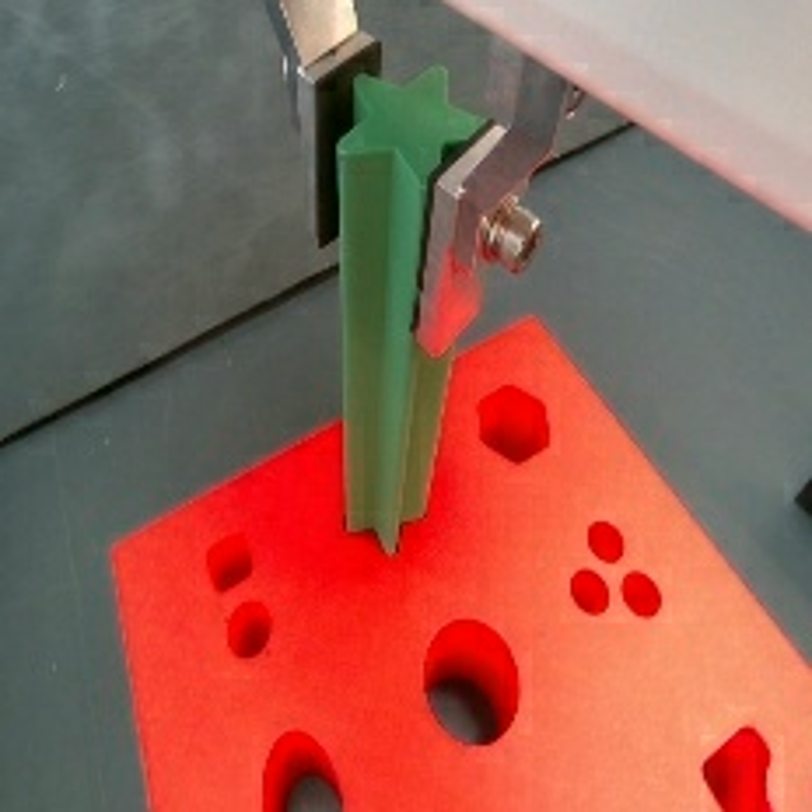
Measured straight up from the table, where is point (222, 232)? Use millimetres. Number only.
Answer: 40
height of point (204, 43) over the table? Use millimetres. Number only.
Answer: 109
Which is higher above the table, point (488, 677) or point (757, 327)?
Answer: point (488, 677)
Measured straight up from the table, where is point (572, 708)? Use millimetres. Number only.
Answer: 50
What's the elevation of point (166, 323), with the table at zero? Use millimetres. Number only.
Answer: 17
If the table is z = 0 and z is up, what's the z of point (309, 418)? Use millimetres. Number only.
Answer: 0
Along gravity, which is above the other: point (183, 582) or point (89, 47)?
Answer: point (89, 47)
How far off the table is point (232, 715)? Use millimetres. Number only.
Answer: 50
